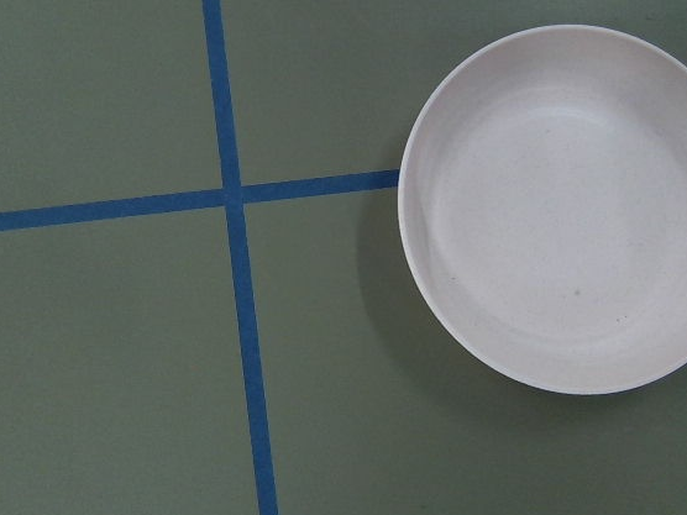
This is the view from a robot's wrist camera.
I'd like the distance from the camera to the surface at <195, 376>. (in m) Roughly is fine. 0.31 m
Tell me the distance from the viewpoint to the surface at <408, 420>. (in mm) 318 mm
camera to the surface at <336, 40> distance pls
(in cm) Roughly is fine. 33 cm
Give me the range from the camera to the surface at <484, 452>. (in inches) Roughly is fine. 13 in
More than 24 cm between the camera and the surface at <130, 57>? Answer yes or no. yes
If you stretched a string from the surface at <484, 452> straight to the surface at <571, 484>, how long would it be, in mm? 53 mm
